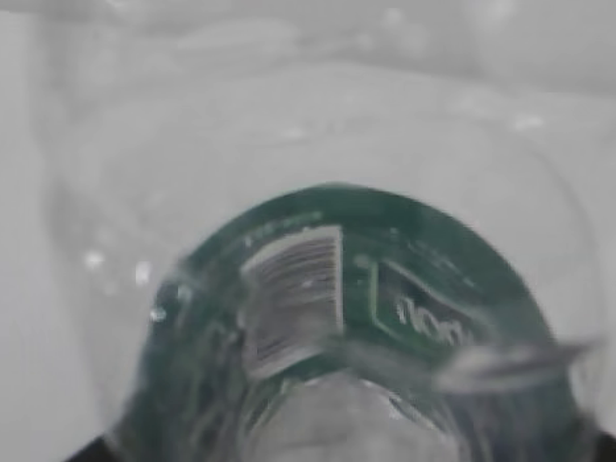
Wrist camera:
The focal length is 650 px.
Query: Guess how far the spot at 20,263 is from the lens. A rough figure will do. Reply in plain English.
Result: Roughly 24 cm.
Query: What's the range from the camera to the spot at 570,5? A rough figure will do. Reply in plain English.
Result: Depth: 35 cm.
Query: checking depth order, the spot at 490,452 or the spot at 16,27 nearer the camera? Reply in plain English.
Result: The spot at 490,452 is closer.
